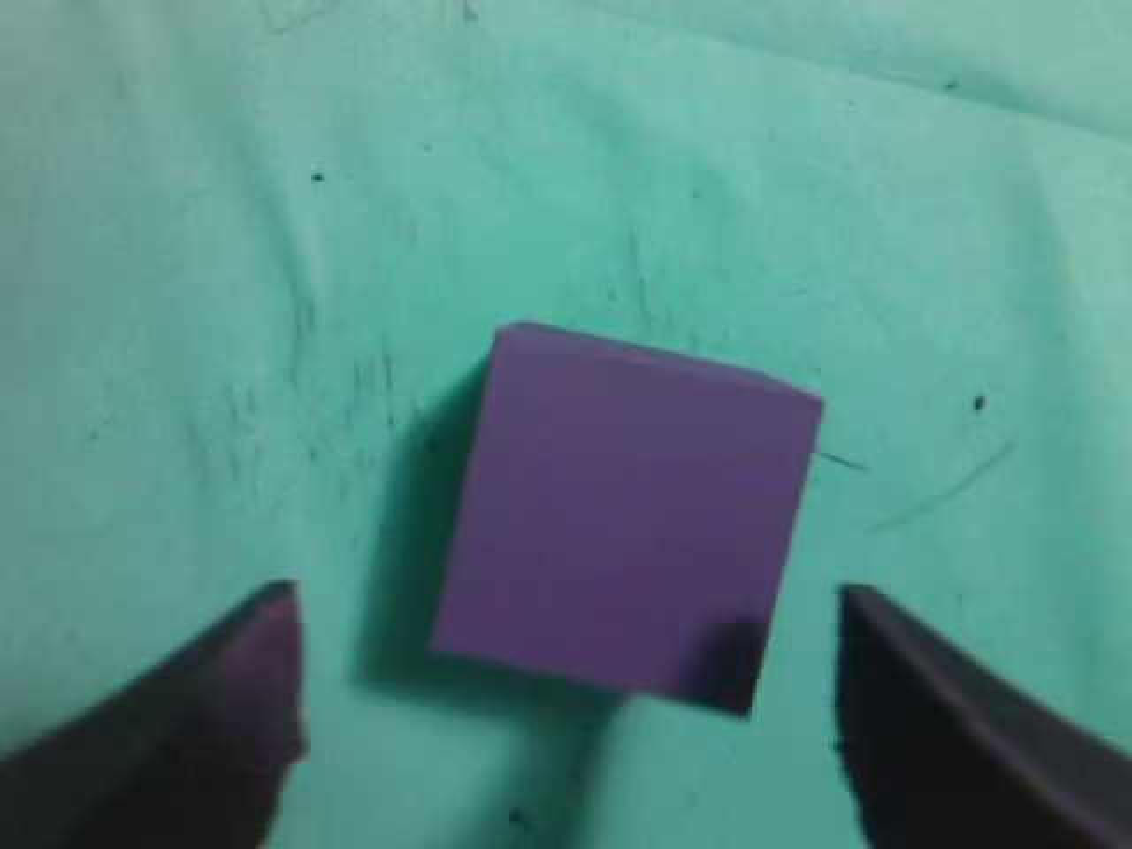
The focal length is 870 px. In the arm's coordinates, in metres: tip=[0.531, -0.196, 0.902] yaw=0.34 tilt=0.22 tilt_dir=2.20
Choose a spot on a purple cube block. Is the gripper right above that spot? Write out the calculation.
Purple cube block: at (634, 485)
Going straight down, the gripper lands at: (567, 521)
Gap right in the picture ≈ 0.011 m
Gap up in the picture ≈ 0.006 m
Picture right, in the arm's axes = (cos(yaw), sin(yaw)) = (cos(0.34), sin(0.34)) = (0.943, 0.333)
Picture up, in the arm's axes = (-sin(yaw), cos(yaw)) = (-0.333, 0.943)
Move = gap right × picture right + gap up × picture up = 0.011 × (0.943, 0.333) + 0.006 × (-0.333, 0.943) = (0.008, 0.009) m
Goal = tip + move = (0.531, -0.196) + (0.008, 0.009) = (0.539, -0.187) m
Length of the move = √(0.008² + 0.009²) = 0.012 m
Lined up (within 0.02 m)? 0.012 < 0.02, so yes
